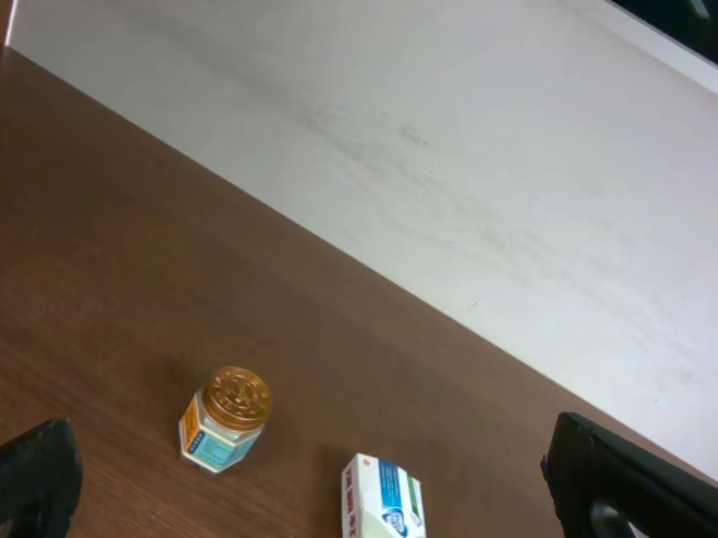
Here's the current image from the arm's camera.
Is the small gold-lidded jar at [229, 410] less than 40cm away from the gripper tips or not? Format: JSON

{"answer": true}

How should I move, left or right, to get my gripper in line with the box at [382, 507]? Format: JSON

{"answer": "right"}

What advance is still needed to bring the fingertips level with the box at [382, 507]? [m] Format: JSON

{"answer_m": 0.128}

